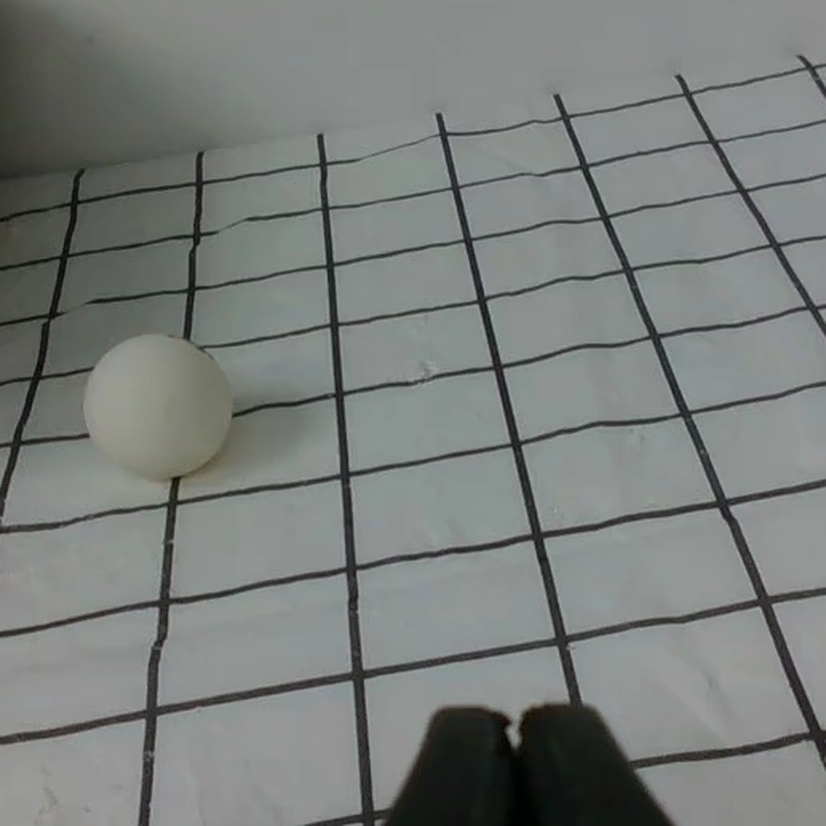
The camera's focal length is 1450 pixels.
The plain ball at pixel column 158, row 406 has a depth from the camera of 0.396 metres.
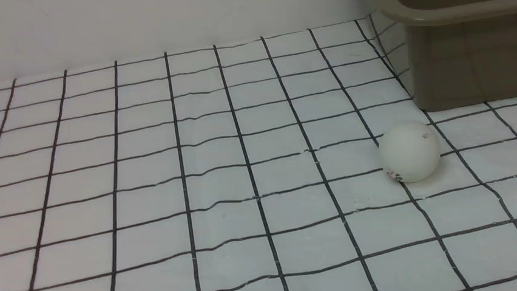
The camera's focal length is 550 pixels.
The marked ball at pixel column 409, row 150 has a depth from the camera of 0.356 metres.
